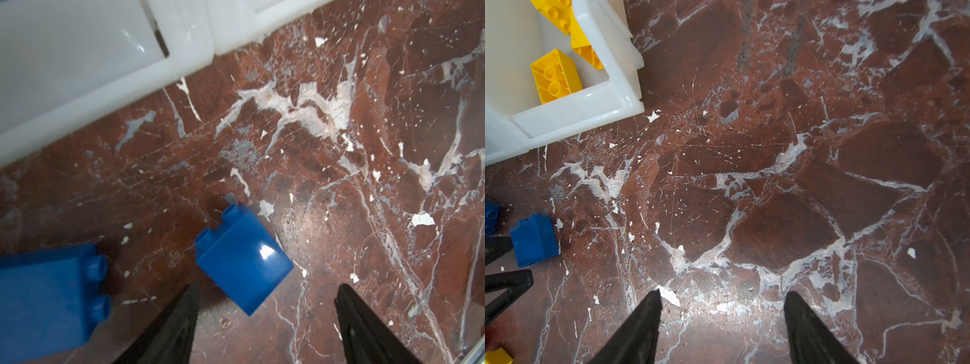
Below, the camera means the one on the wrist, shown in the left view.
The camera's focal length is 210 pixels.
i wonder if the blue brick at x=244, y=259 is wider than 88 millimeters No
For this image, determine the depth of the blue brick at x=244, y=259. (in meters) It's 0.098 meters away.
